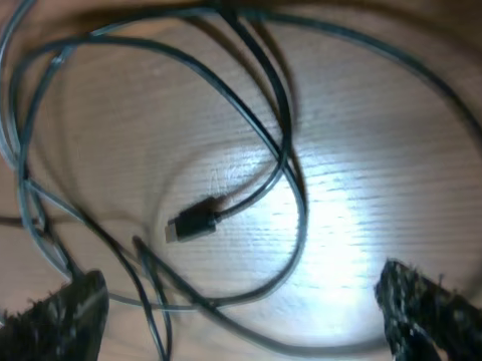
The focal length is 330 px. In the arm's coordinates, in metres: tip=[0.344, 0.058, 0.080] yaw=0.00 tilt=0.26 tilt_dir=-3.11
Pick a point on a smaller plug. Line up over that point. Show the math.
Smaller plug: at (194, 224)
Where the gripper would land: (278, 175)
Error right in the image ≈ -0.047 m
Error up in the image ≈ -0.035 m
Image right, in the arm's axes = (cos(yaw), sin(yaw)) = (cos(0.00), sin(0.00)) = (1.000, 0.000)
Image up, in the arm's axes = (-sin(yaw), cos(yaw)) = (0.000, 1.000)
Move = error right × image right + error up × image up = -0.047 × (1.000, 0.000) + (-0.035) × (0.000, 1.000) = (-0.047, -0.035) m
New position = tip + move = (0.344, 0.058) + (-0.047, -0.035) = (0.297, 0.023) m
Distance to move = √((-0.047)² + (-0.035)²) = 0.059 m
Lined up before moving (within 0.02 m)? 0.059 ≥ 0.02, so no
